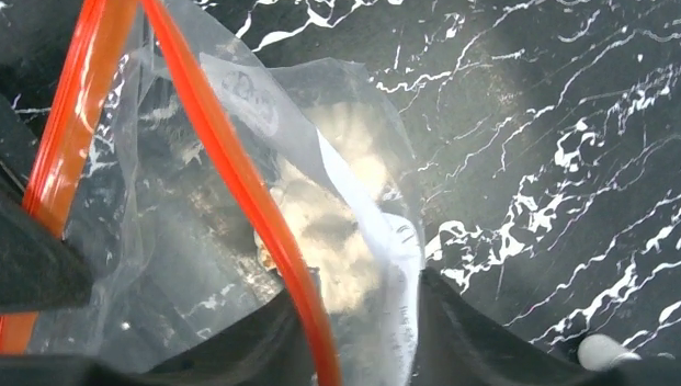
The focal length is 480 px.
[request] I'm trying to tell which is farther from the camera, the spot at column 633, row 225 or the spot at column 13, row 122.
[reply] the spot at column 633, row 225
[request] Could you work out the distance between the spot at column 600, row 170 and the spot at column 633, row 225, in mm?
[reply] 60 mm
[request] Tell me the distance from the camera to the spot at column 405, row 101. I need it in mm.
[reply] 355 mm
